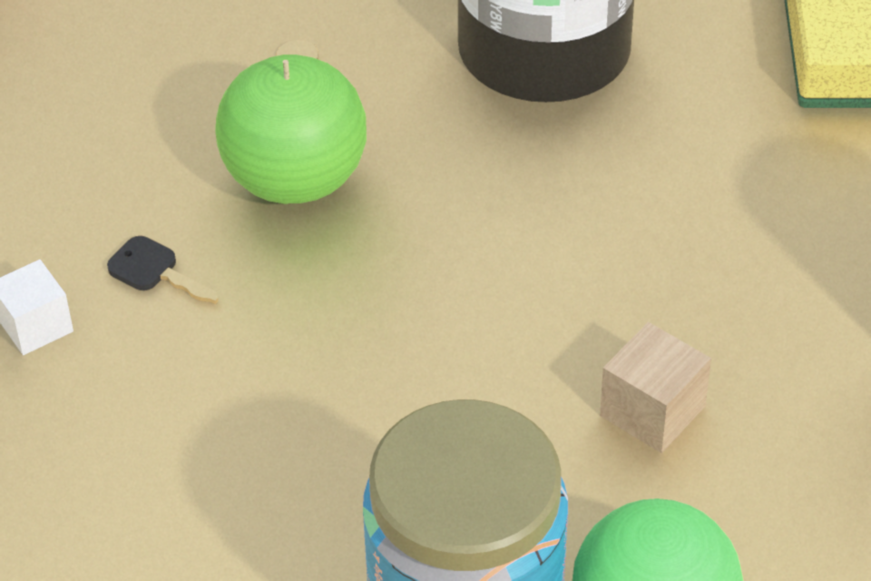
### Which is closest to the camera between the block at <33, 308> and the jar at <465, 498>?
the jar

### distance from camera to the spot at <862, 438>? No need to be exact.
38 inches

### What distance separates the key at <152, 269> from the camera? No need to be exact.
40 inches

